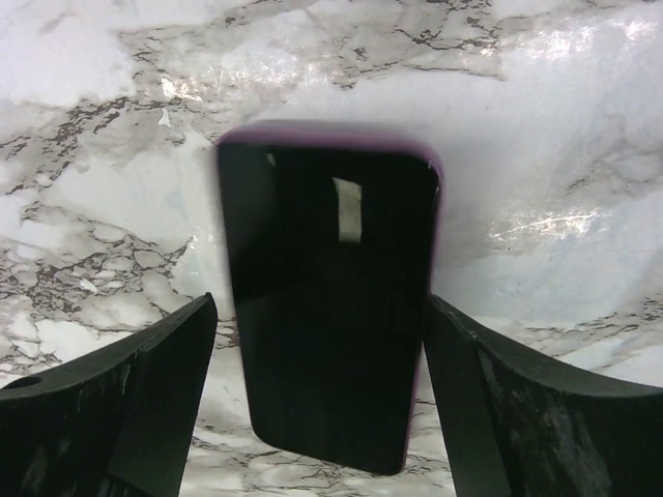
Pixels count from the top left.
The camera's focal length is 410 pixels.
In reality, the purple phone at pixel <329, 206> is 70 mm wide.
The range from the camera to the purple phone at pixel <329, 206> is 127 mm.
